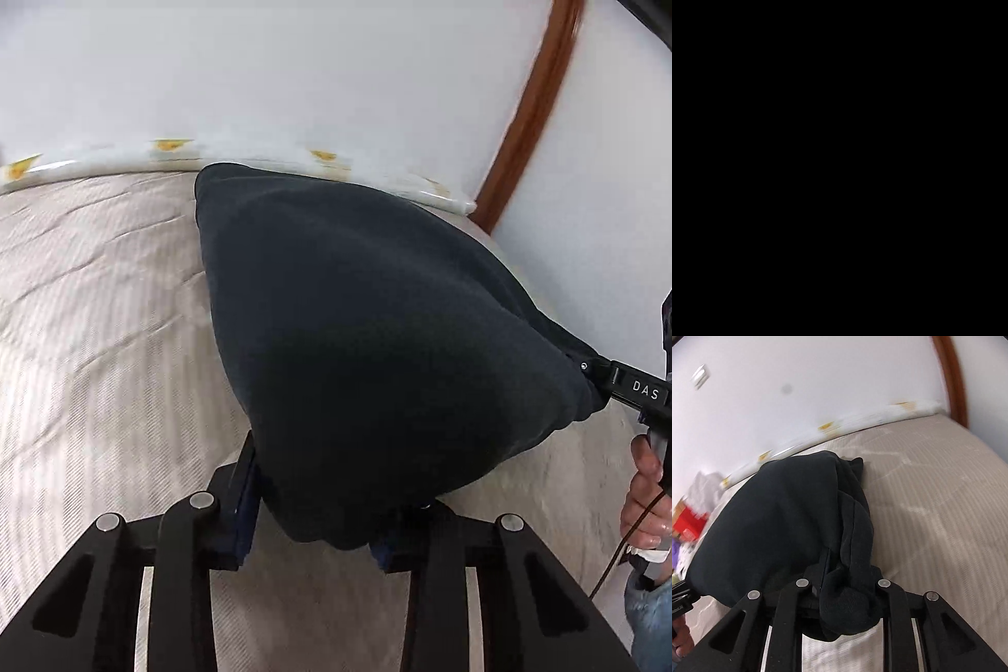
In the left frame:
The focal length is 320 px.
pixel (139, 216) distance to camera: 26.8cm
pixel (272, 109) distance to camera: 39.6cm
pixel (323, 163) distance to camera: 45.6cm
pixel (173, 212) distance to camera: 28.7cm
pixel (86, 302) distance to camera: 17.4cm
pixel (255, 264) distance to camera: 12.3cm
